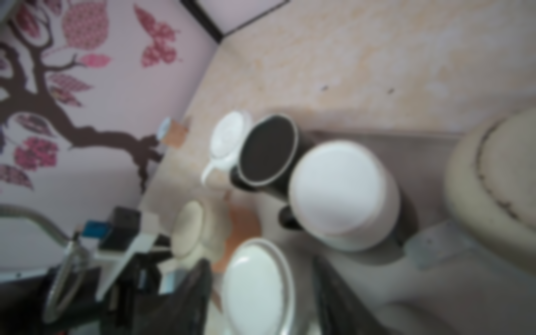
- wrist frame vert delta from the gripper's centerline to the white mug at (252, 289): down: 8 cm
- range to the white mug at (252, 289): 16 cm
